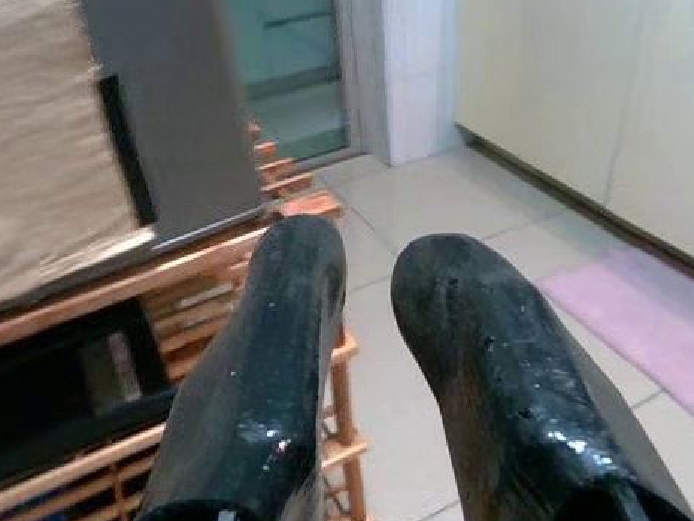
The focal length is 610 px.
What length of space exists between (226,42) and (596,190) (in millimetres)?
1153

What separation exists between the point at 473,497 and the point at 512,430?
0.055 feet

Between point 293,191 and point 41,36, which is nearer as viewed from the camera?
point 41,36

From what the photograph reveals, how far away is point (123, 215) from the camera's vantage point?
431 mm

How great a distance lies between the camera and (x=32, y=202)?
0.397 metres

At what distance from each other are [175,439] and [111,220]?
0.399 m

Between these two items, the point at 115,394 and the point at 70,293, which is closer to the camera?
the point at 70,293

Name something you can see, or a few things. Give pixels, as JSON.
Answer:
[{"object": "glass door", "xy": [275, 5]}]

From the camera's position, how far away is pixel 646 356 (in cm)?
110.6

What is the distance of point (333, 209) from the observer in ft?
1.745

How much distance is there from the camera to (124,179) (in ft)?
1.376

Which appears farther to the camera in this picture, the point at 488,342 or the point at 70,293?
the point at 70,293

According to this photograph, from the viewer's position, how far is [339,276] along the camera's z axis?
0.319 ft

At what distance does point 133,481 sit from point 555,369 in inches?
24.91

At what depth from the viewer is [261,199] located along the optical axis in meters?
0.487

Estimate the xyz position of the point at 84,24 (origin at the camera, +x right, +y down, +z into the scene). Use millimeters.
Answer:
(-165, -147, 361)

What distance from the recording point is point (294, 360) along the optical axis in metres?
0.064

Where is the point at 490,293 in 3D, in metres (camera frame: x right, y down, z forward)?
(0.018, 0.004, 0.075)
